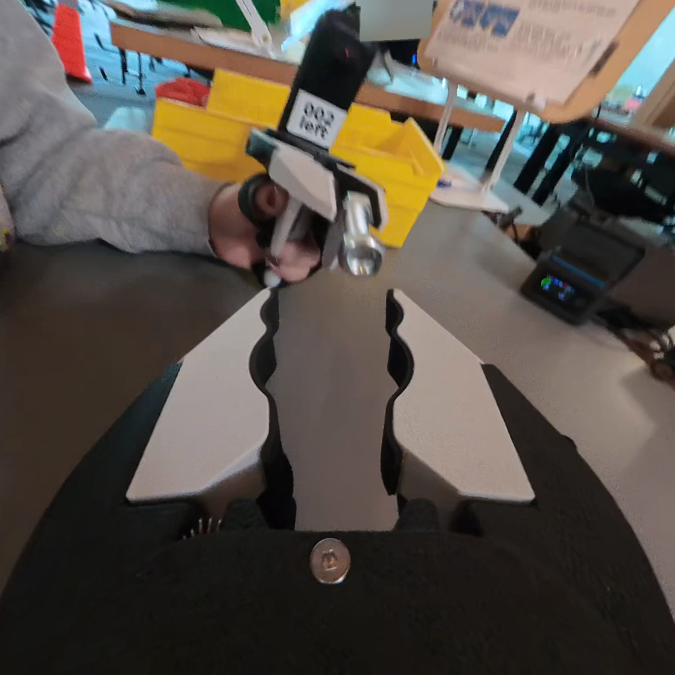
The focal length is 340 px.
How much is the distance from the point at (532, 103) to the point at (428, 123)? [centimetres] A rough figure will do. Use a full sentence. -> The 3D distance between the point at (532, 103) and the point at (428, 123) comes to 27 cm.
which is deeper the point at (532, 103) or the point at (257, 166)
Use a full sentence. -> Checking the point at (532, 103) against the point at (257, 166), the farther from the camera turns out to be the point at (532, 103).
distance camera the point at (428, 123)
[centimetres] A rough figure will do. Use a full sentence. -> The depth of the point at (428, 123) is 70 cm.
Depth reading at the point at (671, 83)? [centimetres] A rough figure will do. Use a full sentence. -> From the lens, the point at (671, 83) is about 198 cm away.
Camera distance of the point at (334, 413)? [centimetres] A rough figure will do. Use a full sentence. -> By my estimate, the point at (334, 413) is 24 cm from the camera.
